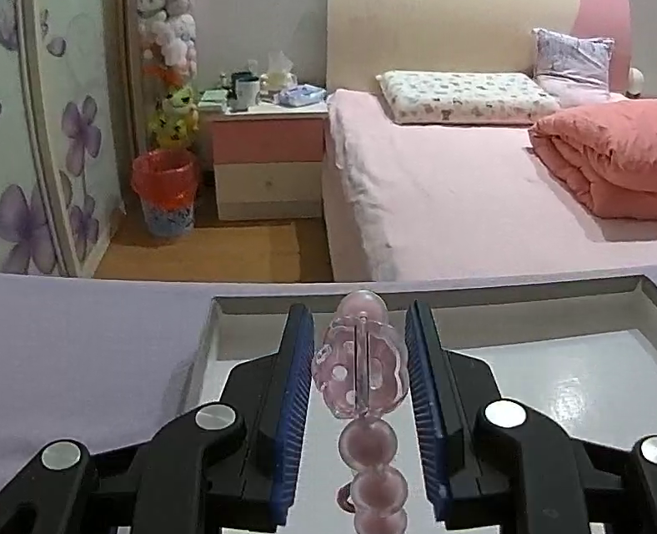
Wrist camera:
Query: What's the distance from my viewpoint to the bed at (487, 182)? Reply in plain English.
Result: About 1.35 meters from the camera.
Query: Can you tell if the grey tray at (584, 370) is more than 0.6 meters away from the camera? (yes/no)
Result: No.
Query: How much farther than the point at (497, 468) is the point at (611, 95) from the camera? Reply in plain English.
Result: by 1.91 meters
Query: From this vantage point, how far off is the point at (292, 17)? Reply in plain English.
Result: Estimated at 1.98 meters.
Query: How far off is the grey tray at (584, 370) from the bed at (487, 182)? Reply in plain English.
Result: 1.12 meters
